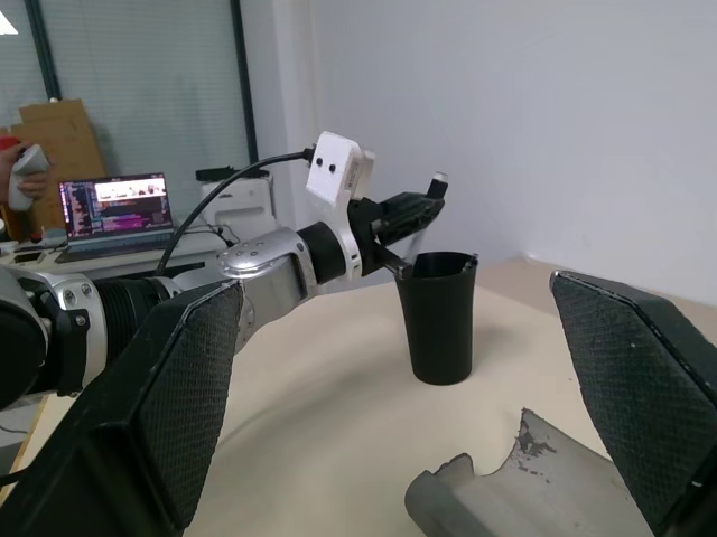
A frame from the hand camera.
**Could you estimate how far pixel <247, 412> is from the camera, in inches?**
16.0 inches.

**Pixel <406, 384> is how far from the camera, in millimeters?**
434 millimeters.

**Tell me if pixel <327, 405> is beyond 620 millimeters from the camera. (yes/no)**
No.

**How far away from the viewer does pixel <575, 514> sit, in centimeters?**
27.2 centimeters.

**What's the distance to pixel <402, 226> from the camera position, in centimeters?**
38.8 centimeters.

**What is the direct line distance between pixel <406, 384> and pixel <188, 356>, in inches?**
15.1 inches.

